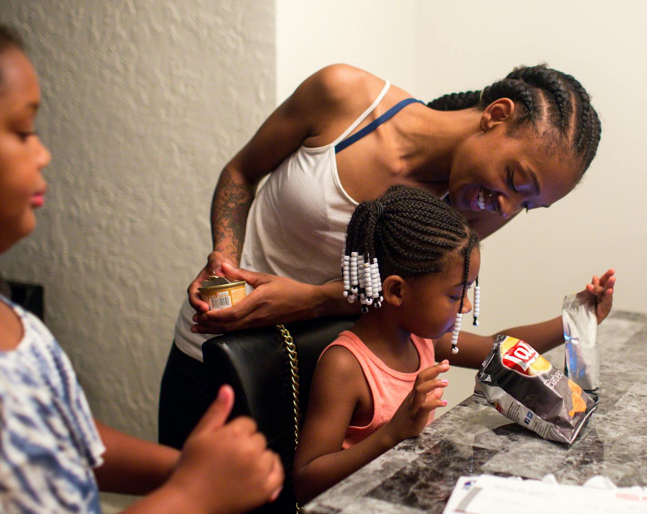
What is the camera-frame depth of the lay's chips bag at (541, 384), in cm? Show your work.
Edge pixels: (487, 356), (581, 429)
Physical span parallel to the image plane ≈ 18.7 cm
Span in the image = √((581 - 487)² + (429 - 356)²) = 119 px
Focal length ≈ 610 px
Depth = focal length × physical span / span in the image = 610 × 18.7 / 119 = 95.9 cm
